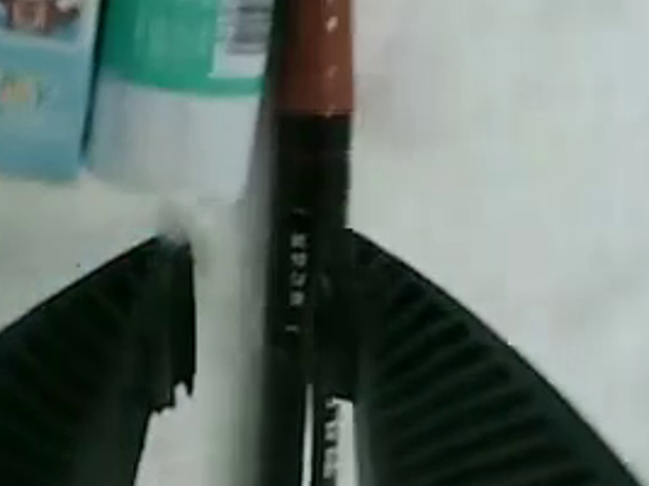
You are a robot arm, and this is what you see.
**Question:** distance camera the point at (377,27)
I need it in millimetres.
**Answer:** 147 millimetres

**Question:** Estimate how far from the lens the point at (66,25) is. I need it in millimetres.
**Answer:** 122 millimetres

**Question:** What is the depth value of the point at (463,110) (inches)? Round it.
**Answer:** 6 inches

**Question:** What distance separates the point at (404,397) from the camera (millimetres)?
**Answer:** 108 millimetres

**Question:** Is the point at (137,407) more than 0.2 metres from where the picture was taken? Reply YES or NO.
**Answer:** NO

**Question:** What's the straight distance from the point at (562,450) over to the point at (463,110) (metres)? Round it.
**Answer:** 0.06 metres

